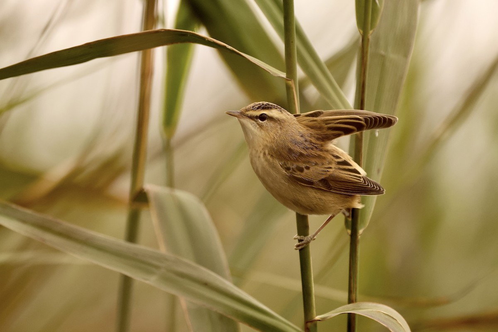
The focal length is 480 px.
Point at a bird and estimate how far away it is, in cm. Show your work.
Position in the image: (309, 158)
Edge pixels: (225, 112), (381, 194)
Apparent size = sqrt((381 - 225)^2 + (194 - 112)^2) = 176 px
True size ≈ 9.2 cm
Depth = focal length * true size / apparent size = 480 * 9.2 / 176 = 25.1 cm
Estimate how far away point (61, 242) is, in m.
0.234
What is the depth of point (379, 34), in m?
0.259
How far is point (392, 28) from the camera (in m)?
0.259
